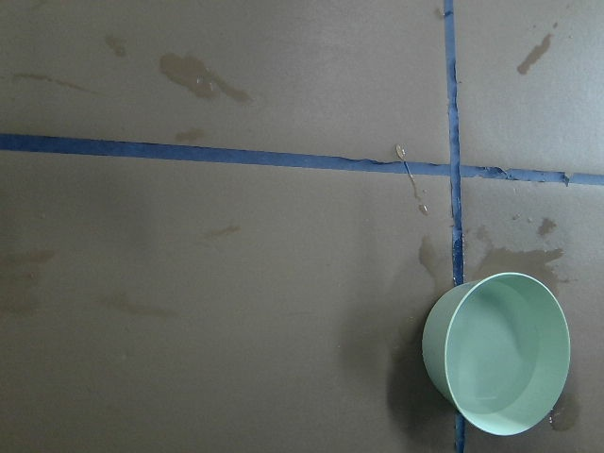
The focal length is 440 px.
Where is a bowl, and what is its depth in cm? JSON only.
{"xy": [439, 342], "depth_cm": 31.8}
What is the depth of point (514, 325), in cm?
36.8
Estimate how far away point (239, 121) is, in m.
0.312
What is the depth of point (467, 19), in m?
0.383
